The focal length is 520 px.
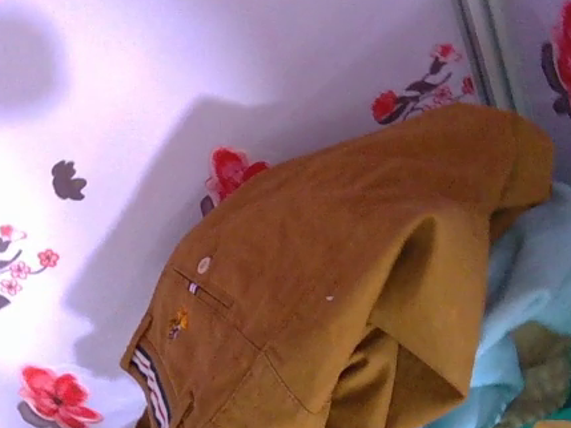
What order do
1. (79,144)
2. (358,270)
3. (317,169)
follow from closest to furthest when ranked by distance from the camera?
1. (358,270)
2. (317,169)
3. (79,144)

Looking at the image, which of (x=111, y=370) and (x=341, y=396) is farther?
(x=111, y=370)

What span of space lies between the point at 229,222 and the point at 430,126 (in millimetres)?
167

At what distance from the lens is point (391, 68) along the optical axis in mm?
529

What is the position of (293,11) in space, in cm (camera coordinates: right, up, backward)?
(0.7, 18.6, -48.8)

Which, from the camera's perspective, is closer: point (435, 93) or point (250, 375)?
point (250, 375)

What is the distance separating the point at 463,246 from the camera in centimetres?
27.0

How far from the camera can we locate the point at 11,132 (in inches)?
18.59

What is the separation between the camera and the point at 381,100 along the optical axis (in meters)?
0.539

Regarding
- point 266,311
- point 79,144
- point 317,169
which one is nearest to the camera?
point 266,311

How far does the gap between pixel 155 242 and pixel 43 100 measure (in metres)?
0.175

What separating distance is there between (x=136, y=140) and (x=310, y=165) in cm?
18.8

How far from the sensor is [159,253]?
1.799 feet

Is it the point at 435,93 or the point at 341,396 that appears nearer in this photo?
the point at 341,396

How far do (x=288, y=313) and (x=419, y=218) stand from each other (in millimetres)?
90

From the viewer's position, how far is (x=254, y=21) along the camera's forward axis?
48.4 cm

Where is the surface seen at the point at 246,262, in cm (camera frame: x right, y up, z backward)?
(-2.7, -3.4, -35.9)

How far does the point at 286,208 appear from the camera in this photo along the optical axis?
36.6 cm

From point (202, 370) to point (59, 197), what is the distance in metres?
0.273

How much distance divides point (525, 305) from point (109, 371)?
0.457 metres

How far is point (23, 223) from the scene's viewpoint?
0.506 meters

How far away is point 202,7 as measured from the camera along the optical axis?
1.542 ft

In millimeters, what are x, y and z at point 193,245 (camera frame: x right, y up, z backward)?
(-79, -27, -439)
